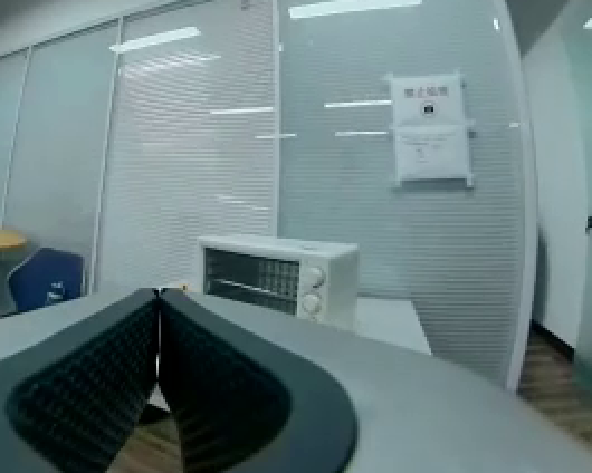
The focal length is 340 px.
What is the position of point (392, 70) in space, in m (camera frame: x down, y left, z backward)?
(-0.702, -0.469, -1.452)

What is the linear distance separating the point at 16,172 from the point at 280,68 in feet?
7.01

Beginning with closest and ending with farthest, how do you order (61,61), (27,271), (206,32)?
(27,271) → (206,32) → (61,61)

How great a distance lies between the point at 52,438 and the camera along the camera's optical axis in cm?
6.2

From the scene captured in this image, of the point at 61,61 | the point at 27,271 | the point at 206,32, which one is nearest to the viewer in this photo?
the point at 27,271

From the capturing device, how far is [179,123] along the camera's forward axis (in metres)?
1.66

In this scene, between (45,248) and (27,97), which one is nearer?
(45,248)

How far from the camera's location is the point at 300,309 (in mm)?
857

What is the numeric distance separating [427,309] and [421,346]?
0.54 meters

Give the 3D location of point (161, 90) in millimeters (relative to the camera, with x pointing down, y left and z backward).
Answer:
(-818, 727, -1675)

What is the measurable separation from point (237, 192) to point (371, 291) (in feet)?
2.42

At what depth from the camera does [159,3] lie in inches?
63.64

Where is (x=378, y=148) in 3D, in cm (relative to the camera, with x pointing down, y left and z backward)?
(-36.2, -36.7, -149.3)

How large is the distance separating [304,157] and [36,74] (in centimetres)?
223.6

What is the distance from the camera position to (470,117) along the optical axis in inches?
55.29

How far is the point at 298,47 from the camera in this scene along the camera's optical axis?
4.986 ft

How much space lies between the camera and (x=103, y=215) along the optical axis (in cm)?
179.4

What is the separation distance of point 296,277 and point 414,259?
60.8cm

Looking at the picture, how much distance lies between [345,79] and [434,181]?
0.59 m

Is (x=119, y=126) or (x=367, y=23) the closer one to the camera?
(x=367, y=23)

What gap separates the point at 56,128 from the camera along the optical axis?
184.4cm

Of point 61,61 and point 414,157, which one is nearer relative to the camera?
point 414,157

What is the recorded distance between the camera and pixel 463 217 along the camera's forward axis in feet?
4.76
